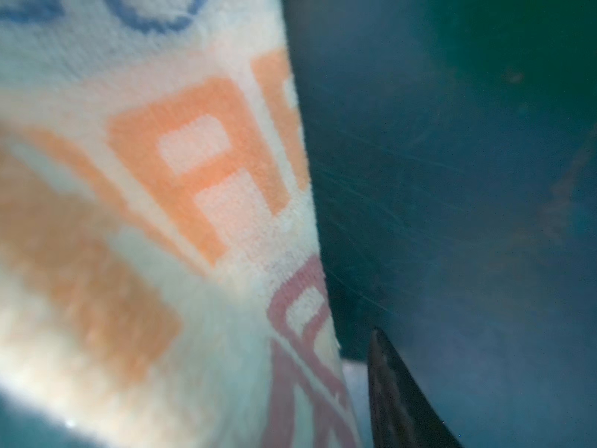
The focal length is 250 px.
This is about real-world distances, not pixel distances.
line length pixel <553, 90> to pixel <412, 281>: 8.7 cm
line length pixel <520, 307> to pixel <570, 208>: 4.1 cm
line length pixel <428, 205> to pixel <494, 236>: 2.8 cm
